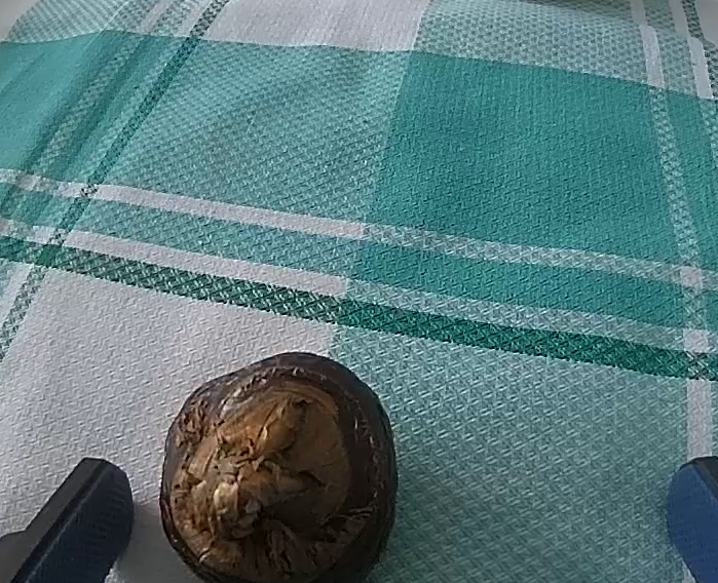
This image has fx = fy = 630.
Is the spot at pixel (621, 41) more distant from the camera than 3 in?
yes
The spot at pixel (98, 499) vs the spot at pixel (163, 427): is the first one farther from the camera?
no
What's the distance from my viewpoint to the spot at pixel (670, 312), in inches? Leave out the unit.
5
Which has the lower depth value, the spot at pixel (227, 348) or the spot at pixel (715, 148)?
spot at pixel (227, 348)
How far from the camera would you say the spot at pixel (439, 226) is, in inches? Leave out the unit.
6
